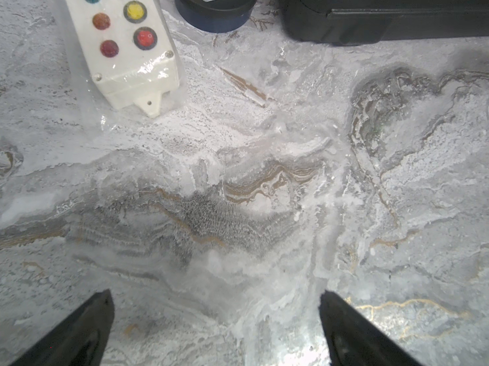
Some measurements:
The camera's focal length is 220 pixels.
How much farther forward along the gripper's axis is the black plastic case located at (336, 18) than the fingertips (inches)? Approximately 5.9 inches.
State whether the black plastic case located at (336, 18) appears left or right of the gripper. Right.
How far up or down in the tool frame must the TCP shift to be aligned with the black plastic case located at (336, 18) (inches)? Up 4.6 inches.
